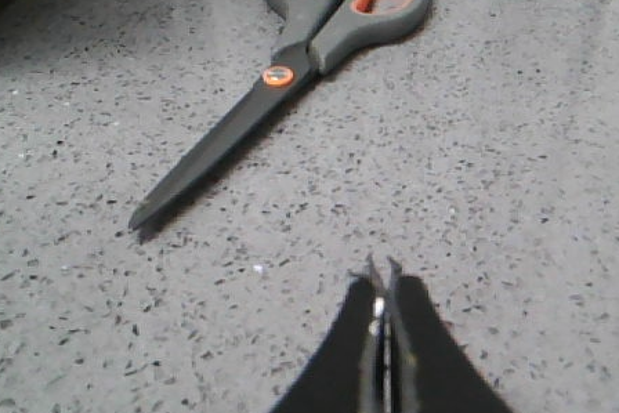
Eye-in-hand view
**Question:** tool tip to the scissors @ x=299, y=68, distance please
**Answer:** Looks like 14.7 cm.

